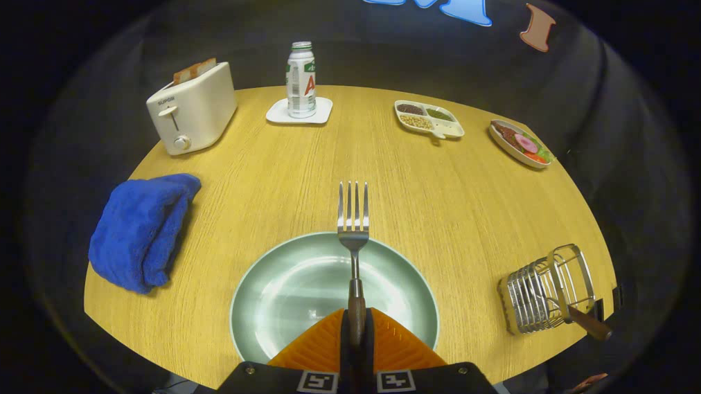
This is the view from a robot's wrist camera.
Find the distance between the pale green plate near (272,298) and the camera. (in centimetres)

I'd say 19.0 centimetres.

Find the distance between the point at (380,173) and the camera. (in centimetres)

I'd say 34.0 centimetres.

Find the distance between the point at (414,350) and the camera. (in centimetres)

I'd say 7.9 centimetres.

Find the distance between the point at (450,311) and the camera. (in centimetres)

I'd say 20.2 centimetres.

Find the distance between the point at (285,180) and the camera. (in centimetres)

I'd say 30.8 centimetres.

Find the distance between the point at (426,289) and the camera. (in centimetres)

I'd say 18.6 centimetres.

